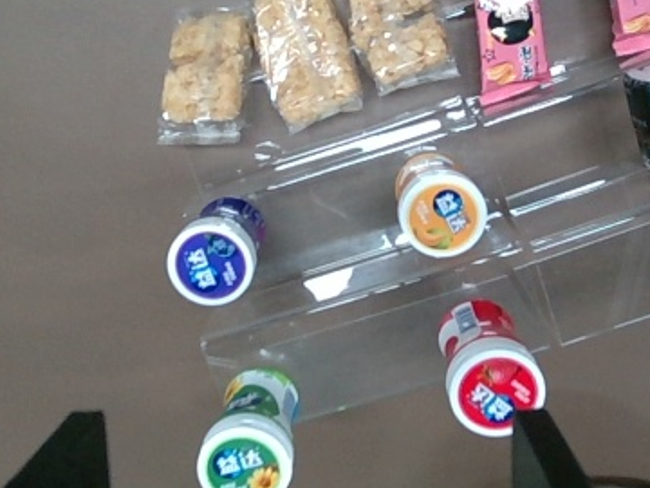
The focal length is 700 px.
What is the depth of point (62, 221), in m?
0.61
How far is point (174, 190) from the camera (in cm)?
60.8
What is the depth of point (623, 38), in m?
0.53
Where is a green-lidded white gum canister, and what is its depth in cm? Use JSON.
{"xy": [246, 452], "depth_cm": 40.1}
